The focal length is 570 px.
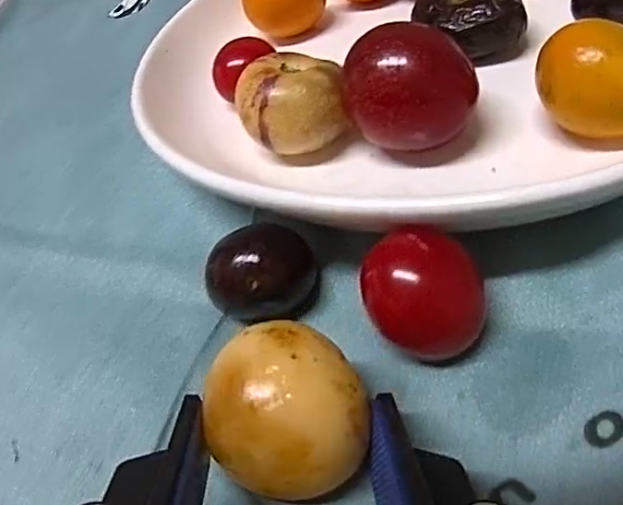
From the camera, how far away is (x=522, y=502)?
0.347 ft

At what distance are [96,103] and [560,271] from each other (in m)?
0.26

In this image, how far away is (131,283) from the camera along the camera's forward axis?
0.617 ft

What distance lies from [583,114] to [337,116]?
76 mm

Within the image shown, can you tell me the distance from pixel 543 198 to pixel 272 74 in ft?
0.32

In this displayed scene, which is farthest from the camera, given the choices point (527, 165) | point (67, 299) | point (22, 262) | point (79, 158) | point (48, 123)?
point (48, 123)

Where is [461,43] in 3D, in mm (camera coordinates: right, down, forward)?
(56, -78, 196)

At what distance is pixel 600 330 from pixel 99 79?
298 millimetres

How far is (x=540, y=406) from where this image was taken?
119 mm

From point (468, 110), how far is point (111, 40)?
0.925 feet

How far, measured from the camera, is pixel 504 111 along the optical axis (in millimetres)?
183

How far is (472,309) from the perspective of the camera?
12.6cm

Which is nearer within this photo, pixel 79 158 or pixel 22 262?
pixel 22 262

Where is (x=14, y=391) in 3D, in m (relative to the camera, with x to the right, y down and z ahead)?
(-0.102, 0.048, 0.173)

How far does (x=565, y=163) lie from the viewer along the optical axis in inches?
6.22

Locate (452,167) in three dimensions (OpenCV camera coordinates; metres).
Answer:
(0.044, -0.027, 0.171)

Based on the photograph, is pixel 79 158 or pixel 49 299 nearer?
pixel 49 299

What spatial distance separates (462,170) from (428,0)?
0.269 feet

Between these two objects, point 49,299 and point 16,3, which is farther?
point 16,3

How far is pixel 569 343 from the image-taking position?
0.13 metres

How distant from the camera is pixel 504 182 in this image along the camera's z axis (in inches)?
6.31

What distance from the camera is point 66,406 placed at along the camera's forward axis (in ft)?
0.53

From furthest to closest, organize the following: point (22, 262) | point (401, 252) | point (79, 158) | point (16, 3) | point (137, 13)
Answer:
point (16, 3), point (137, 13), point (79, 158), point (22, 262), point (401, 252)
